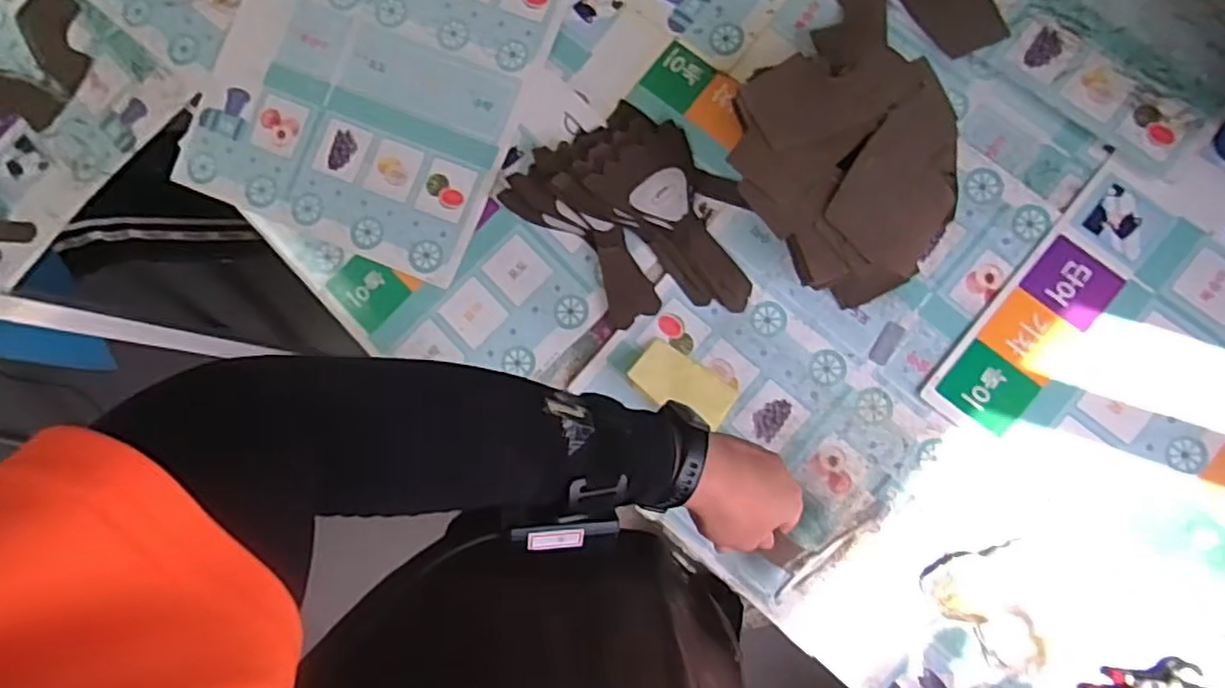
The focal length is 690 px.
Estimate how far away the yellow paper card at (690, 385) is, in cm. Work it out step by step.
Edges: (637, 359), (727, 417)
Actual size ~ 11.2 cm
Size in the image = sqrt((727 - 637)**2 + (417 - 359)**2) = 107 px
Depth = focal length * actual size / size in the image = 690 * 11.2 / 107 = 72.2 cm
